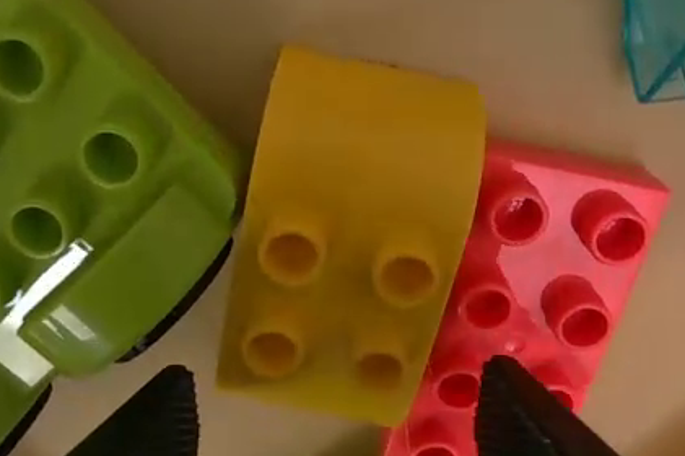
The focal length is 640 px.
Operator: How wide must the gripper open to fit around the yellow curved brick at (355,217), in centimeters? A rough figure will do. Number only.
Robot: 3
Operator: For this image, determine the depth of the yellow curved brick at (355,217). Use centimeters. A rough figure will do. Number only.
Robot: 9
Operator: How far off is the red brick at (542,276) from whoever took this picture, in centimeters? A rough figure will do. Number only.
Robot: 10
